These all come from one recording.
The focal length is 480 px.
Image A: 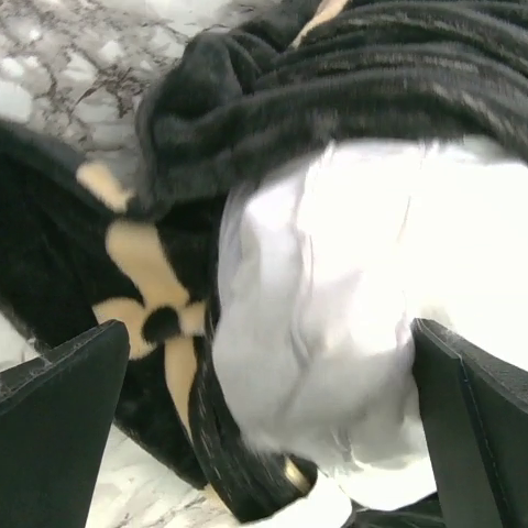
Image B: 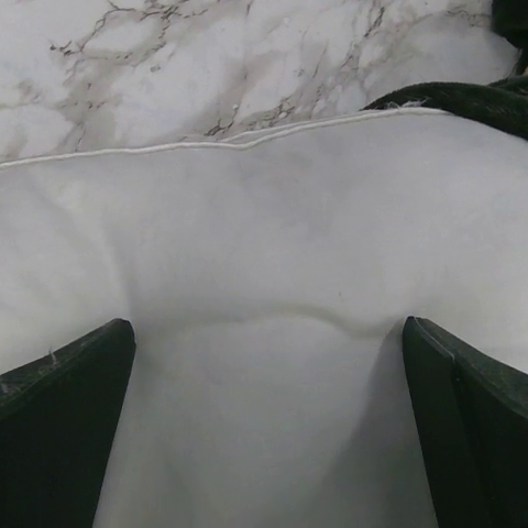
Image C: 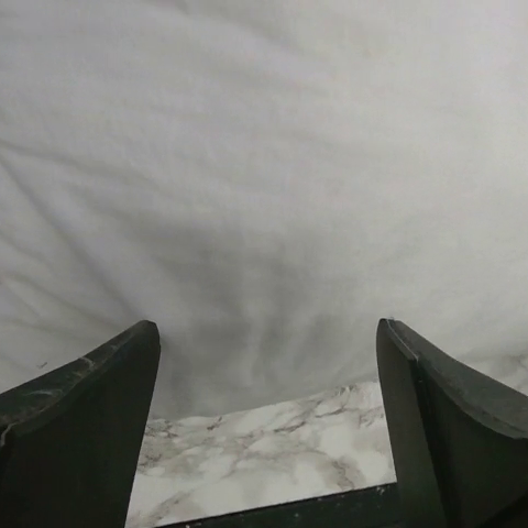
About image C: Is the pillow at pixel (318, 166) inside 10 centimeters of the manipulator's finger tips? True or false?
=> true
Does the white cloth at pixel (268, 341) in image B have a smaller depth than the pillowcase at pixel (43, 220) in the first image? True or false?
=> true
